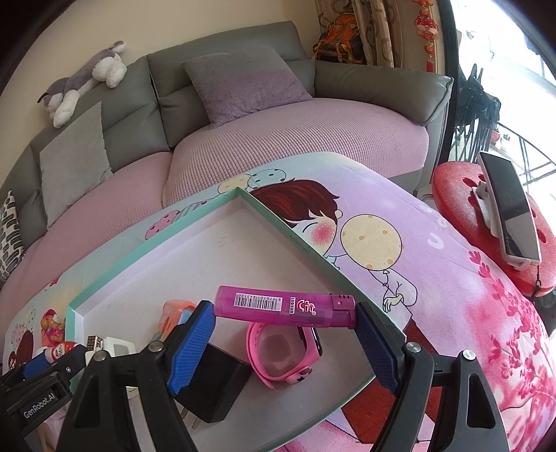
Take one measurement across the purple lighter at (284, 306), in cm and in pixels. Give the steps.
Actual size: about 1.8 cm
Edge pixels: (283, 324), (286, 291)
Apparent size = sqrt((286 - 283)^2 + (324 - 291)^2) = 33 px
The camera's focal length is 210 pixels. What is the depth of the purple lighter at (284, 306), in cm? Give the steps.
Depth = focal length * actual size / apparent size = 210 * 1.8 / 33 = 11.5 cm
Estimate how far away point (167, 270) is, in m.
0.21
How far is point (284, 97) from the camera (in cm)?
65.2
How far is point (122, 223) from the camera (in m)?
0.35
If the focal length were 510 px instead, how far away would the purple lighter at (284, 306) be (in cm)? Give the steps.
Depth = focal length * actual size / apparent size = 510 * 1.8 / 33 = 27.8 cm
